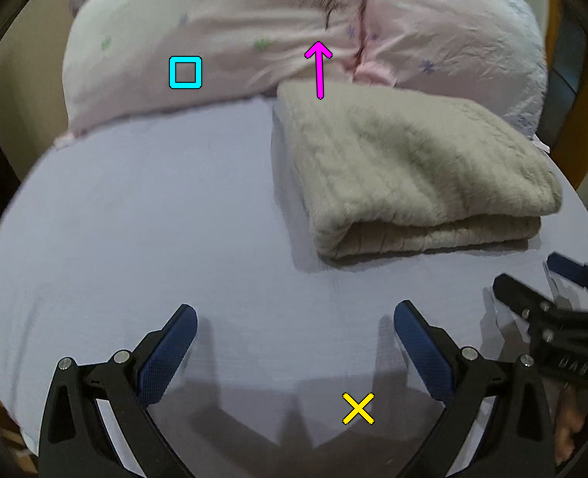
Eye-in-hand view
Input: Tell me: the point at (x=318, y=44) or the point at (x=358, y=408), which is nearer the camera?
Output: the point at (x=358, y=408)
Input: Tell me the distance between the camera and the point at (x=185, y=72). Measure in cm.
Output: about 23.1 cm
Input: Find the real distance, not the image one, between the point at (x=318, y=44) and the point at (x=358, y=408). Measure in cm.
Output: about 36.6 cm
